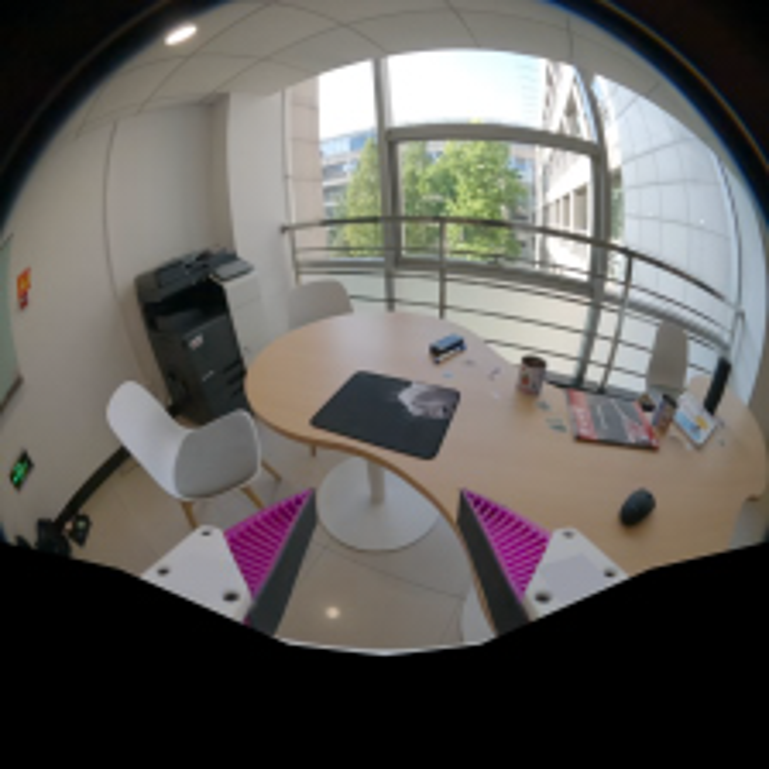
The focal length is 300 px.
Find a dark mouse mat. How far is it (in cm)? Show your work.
Position in the image: (379, 417)
Edge pixels: (330, 397), (447, 426)
Span in the image = sqrt((447 - 330)^2 + (426 - 397)^2) = 121 px
Real span: about 29.5 cm
Depth = focal length * real span / span in the image = 300 * 29.5 / 121 = 73.1 cm
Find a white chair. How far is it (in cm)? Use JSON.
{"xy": [180, 448], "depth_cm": 101.5}
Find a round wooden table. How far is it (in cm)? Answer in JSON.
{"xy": [516, 482], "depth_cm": 49.8}
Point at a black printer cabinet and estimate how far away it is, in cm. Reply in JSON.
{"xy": [190, 331], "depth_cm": 132.5}
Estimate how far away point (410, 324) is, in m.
1.149
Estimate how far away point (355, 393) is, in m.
0.763
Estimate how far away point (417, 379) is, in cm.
81.5
